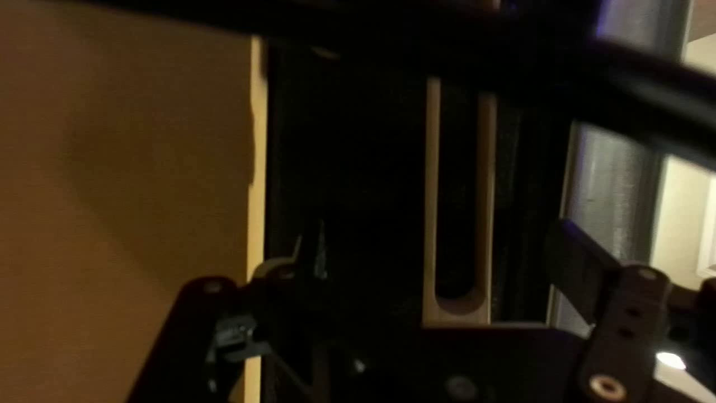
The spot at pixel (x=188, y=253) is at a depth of 174 millimetres.
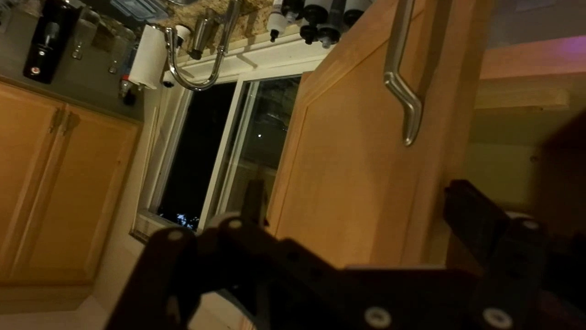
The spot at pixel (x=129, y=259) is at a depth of 1575 millimetres.
